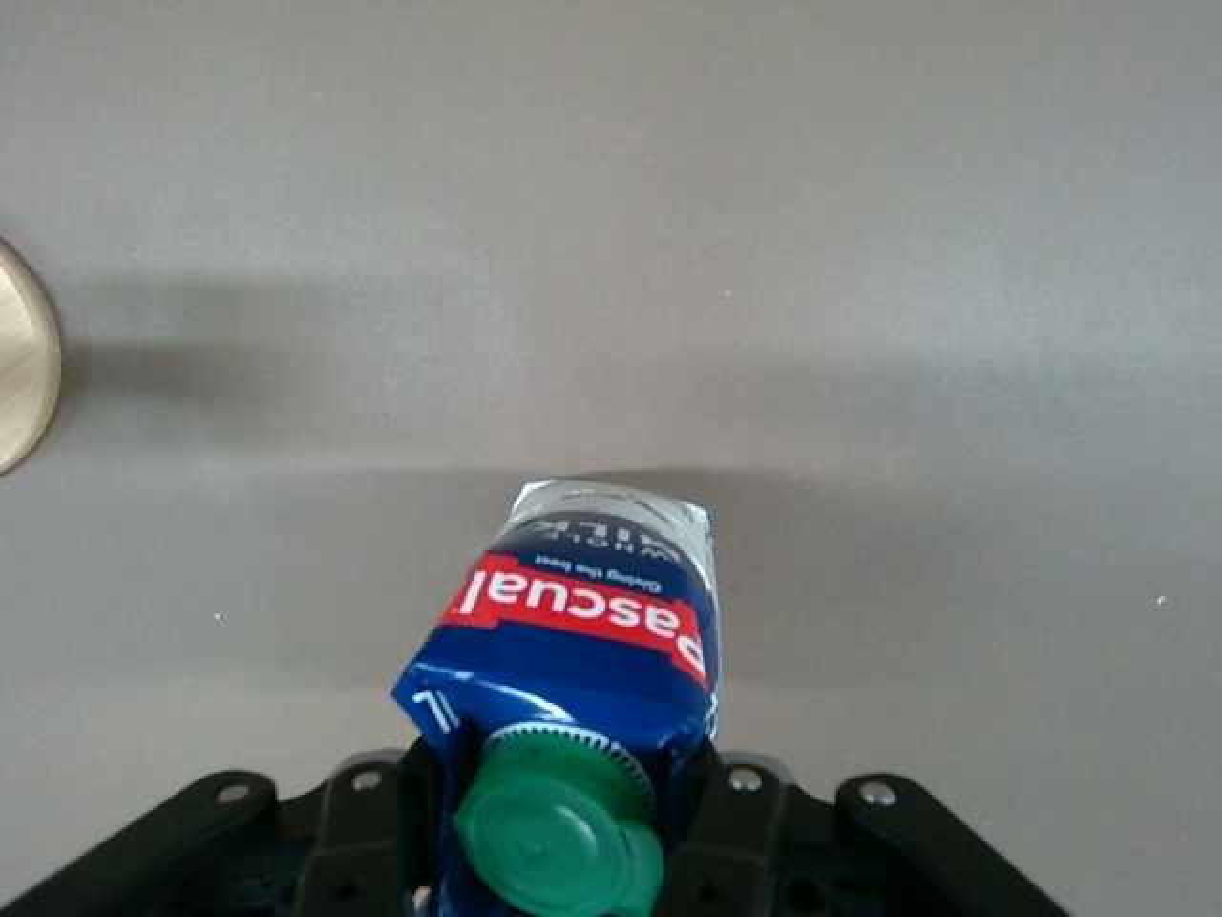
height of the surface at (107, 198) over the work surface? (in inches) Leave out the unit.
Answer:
0.0
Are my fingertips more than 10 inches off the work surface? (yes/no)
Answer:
no
